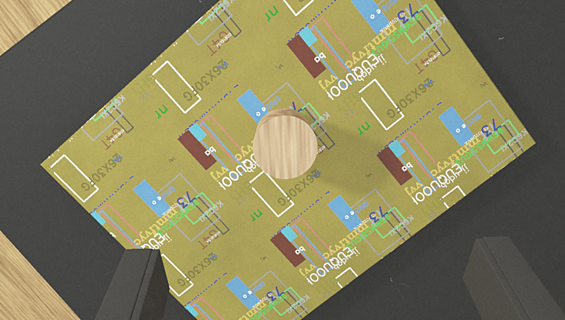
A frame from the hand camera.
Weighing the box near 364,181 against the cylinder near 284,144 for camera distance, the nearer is the cylinder.
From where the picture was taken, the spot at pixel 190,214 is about twenty-nine centimetres away.
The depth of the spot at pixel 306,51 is twenty-six centimetres.
